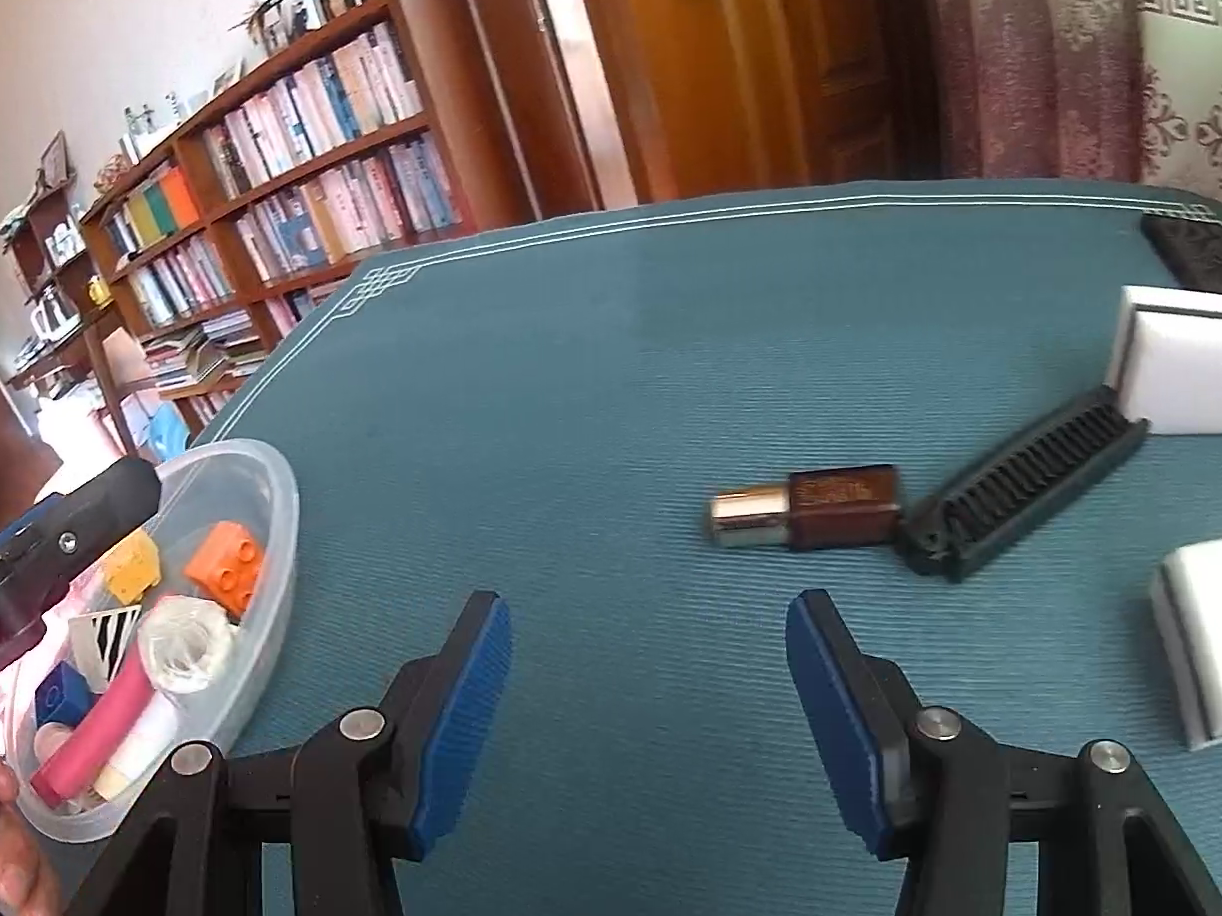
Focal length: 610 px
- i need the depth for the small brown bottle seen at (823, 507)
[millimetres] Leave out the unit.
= 174
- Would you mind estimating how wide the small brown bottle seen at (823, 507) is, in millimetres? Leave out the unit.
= 24
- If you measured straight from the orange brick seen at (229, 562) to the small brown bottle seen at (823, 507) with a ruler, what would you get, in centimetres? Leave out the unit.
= 22.6
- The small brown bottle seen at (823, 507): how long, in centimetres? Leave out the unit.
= 5.7
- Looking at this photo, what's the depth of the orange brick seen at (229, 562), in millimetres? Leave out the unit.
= 206
